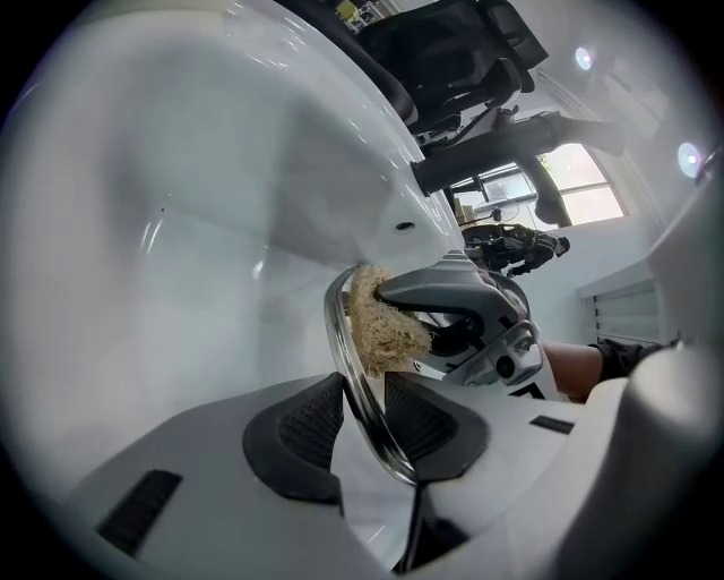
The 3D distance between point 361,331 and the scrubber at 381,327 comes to 13 mm.
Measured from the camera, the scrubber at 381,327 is 103 mm away.
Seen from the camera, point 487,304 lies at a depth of 102 mm.
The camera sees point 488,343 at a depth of 117 mm.
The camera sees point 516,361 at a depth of 99 mm.
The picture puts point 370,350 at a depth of 99 mm.
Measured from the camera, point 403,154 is 148 mm away.
